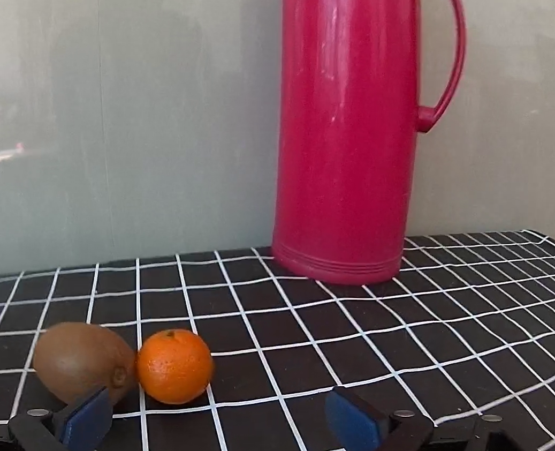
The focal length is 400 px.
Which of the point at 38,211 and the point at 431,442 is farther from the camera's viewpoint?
the point at 38,211

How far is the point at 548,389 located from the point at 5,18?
0.565 m

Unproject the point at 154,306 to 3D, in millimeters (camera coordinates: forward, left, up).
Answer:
(295, 95, -62)

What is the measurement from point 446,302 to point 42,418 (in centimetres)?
33.0

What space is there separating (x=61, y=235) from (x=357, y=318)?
1.005 ft

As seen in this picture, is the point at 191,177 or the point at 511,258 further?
the point at 511,258

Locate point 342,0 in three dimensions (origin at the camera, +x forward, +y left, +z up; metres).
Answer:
(0.291, -0.059, 0.187)

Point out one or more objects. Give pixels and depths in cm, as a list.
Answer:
- kiwi (84, 368): 16.8 cm

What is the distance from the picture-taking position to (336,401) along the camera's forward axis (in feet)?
0.409

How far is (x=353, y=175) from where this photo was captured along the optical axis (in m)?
0.335

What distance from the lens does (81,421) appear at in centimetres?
9.4

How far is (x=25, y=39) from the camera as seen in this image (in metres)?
0.308

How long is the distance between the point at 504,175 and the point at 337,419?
56.6 centimetres

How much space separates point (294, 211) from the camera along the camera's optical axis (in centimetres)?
36.4

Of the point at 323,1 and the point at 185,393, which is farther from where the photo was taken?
the point at 323,1

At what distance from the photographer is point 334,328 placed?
0.283 m

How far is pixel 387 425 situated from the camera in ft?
0.322

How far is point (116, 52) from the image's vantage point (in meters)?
0.345
